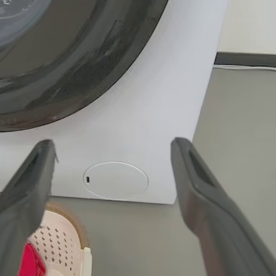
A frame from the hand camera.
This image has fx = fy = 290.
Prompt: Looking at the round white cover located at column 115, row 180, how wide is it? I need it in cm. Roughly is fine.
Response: 11

